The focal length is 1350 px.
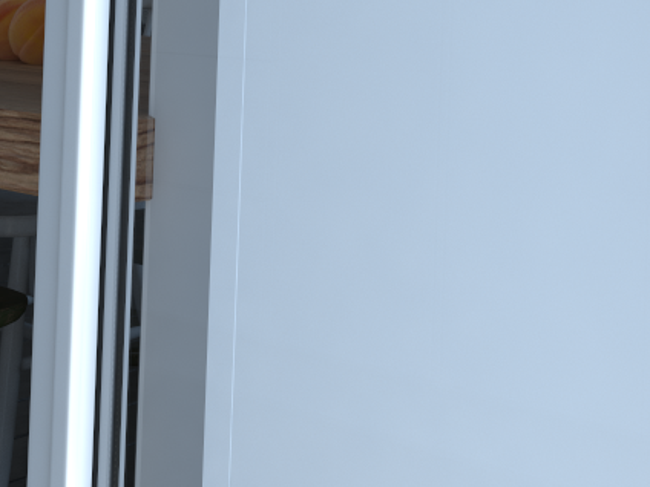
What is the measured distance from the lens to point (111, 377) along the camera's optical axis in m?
7.78

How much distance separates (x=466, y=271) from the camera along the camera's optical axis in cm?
1652

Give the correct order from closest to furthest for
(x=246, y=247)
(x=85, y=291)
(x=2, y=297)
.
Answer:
1. (x=85, y=291)
2. (x=2, y=297)
3. (x=246, y=247)

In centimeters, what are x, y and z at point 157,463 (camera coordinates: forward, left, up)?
(1521, 176, -226)

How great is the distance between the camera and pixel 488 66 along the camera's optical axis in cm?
1649

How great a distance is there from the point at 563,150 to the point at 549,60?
1119 mm

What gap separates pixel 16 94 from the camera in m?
1.19

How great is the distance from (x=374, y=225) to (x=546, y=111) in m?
2.54

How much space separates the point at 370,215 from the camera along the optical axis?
1636 centimetres

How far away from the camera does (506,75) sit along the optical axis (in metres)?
16.5

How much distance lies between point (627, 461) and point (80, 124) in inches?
637

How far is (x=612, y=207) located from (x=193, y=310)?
16.9 ft

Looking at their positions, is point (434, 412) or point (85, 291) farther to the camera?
point (434, 412)

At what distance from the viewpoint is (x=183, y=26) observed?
51.0 feet

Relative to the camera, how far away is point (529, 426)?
16399mm

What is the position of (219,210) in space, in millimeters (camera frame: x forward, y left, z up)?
(15833, 1201, 388)

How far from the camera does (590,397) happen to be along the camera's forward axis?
54.0 feet

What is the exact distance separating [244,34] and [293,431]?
4.51 metres

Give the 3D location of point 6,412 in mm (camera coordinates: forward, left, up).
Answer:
(2235, 493, -254)

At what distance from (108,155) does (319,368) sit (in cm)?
1536

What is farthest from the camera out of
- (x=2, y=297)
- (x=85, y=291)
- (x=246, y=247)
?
(x=246, y=247)

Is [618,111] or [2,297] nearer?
[2,297]
